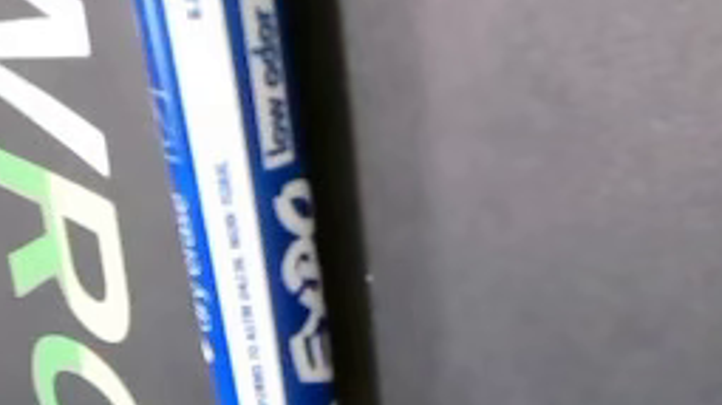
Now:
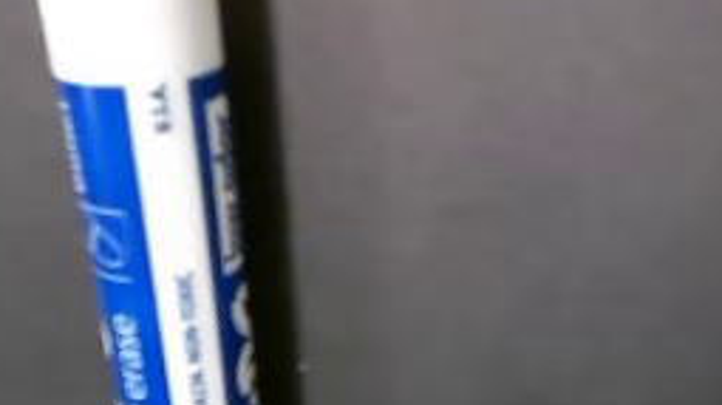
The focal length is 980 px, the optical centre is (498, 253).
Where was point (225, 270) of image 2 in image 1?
[266, 163]
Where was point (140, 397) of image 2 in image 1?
[195, 274]
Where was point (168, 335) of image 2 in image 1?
[210, 218]
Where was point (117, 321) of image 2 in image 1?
[175, 198]
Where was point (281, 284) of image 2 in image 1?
[350, 190]
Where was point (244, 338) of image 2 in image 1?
[294, 235]
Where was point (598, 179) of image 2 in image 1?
[624, 105]
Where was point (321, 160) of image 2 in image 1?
[374, 65]
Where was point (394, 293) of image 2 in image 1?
[440, 209]
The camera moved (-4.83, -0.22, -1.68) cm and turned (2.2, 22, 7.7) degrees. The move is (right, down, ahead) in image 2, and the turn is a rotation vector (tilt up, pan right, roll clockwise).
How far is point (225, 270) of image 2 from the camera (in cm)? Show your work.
In image 1: (266, 163)
Lens distortion: small
Corrected for the turn = (266, 163) rotated by (-2.2, -22, -7.7) degrees = (-204, 254)
Parallax in x = -204 − 225 = -429 px
Pixels from centre = -204 − 498 = -702 px
Depth = (focal length × move right − pixels from centre × move ahead) ÷ parallax = (980 × (-4.83) − (-702) × (-1.68)) ÷ (-429) = (-4733.4 − 1179.36) ÷ (-429) = -5912.76 ÷ (-429) = 13.8 cm
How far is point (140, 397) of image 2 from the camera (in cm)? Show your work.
In image 1: (195, 274)
Lens distortion: small
Corrected for the turn = (195, 274) rotated by (-2.2, -22, -7.7) degrees = (-291, 401)
Parallax in x = -291 − 140 = -431 px
Pixels from centre = -291 − 498 = -789 px
Depth = (focal length × move right − pixels from centre × move ahead) ÷ parallax = (980 × (-4.83) − (-789) × (-1.68)) ÷ (-431) = (-4733.4 − 1325.52) ÷ (-431) = -6058.92 ÷ (-431) = 14.1 cm
